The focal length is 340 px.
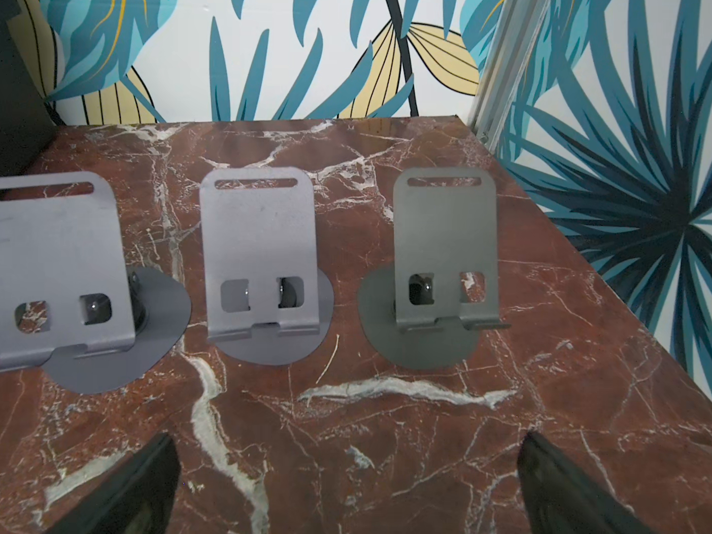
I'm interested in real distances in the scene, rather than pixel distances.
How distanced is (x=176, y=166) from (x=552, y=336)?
0.35 meters

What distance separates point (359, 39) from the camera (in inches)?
15.45

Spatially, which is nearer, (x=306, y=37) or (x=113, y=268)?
(x=113, y=268)

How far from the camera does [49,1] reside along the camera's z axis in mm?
312

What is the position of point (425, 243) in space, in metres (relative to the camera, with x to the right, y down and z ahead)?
(0.037, -0.012, 0.189)

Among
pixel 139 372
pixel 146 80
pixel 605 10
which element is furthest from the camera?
pixel 146 80

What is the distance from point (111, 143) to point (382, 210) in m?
0.29

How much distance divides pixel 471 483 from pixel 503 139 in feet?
1.36

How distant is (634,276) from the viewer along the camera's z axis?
0.32 m

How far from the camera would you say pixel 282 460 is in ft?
0.58

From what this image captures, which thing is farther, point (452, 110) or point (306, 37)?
point (452, 110)

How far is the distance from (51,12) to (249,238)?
357mm

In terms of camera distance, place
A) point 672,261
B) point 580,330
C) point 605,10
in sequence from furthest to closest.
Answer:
1. point 605,10
2. point 672,261
3. point 580,330

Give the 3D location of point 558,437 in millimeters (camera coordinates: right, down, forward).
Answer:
(114, 89, 200)

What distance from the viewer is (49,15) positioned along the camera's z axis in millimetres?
318

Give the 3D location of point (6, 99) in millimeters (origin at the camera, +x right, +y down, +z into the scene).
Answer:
(-296, -132, 274)

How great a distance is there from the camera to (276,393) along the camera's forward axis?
0.20 meters

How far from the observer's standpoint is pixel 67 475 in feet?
0.54

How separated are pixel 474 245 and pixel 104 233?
190 mm

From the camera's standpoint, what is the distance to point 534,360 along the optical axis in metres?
0.23

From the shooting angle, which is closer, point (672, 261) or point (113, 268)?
point (113, 268)

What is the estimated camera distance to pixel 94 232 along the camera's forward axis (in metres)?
0.16

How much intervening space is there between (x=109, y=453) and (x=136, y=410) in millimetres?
21
